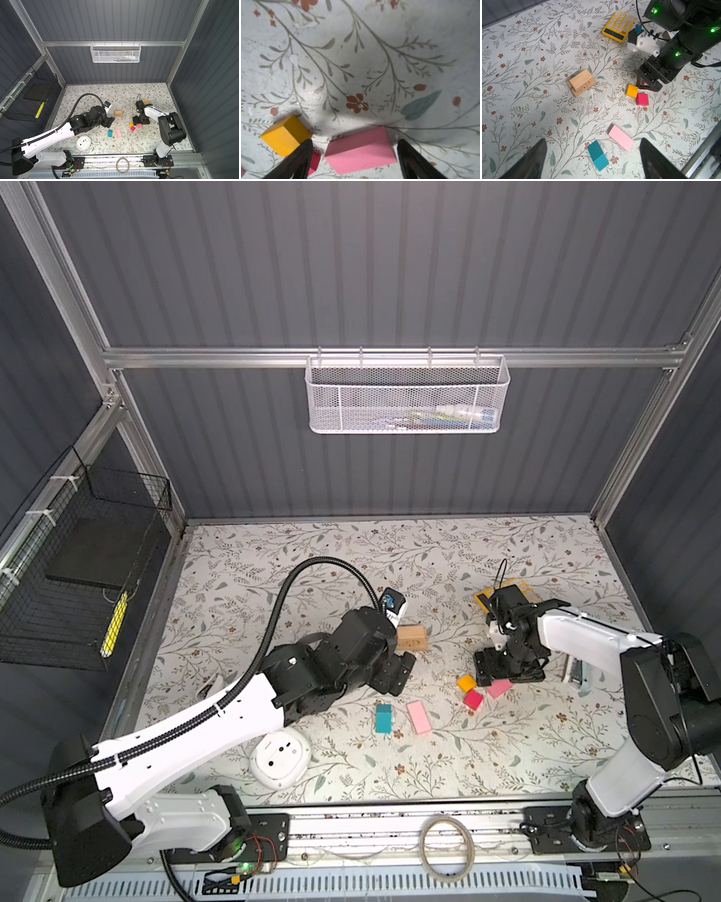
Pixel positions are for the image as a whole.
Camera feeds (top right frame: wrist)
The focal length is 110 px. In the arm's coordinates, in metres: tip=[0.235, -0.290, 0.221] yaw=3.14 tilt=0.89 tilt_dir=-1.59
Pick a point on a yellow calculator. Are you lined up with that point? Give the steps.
Yellow calculator: at (618, 26)
Spot straight below the gripper: (590, 138)
Error right in the picture ~ 0.102 m
Error up in the picture ~ 0.356 m
Picture right, in the arm's axes = (cos(yaw), sin(yaw)) = (cos(3.14), sin(3.14)) = (-1.000, 0.002)
Picture up, in the arm's axes = (-sin(yaw), cos(yaw)) = (-0.002, -1.000)
Move = error right * picture right + error up * picture up = 0.102 * (-1.000, 0.002) + 0.356 * (-0.002, -1.000) = (-0.103, -0.356) m
Goal = tip + move = (0.235, -0.290) + (-0.103, -0.356) = (0.132, -0.646) m
Distance to move = sqrt((-0.103)**2 + (-0.356)**2) = 0.371 m
Lined up (within 0.02 m)? 0.371 >= 0.02, so no
